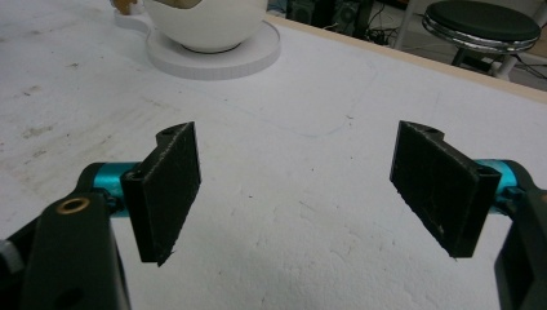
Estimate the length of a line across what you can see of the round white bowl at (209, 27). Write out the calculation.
Physical size ≈ 11.0 cm
Opposite edges: (156, 26), (259, 26)
Size in pixels = 259 - 156 = 103 px
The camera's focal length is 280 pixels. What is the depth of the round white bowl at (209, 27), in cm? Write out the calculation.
Depth = focal length · physical size / size in pixels = 280 · 11.0 / 103 = 29.9 cm
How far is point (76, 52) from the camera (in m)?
0.336
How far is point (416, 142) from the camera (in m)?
0.098
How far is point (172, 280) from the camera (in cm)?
15.9
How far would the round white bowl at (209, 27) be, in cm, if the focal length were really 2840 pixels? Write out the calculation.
Depth = focal length · physical size / size in pixels = 2840 · 11.0 / 103 = 303.3 cm
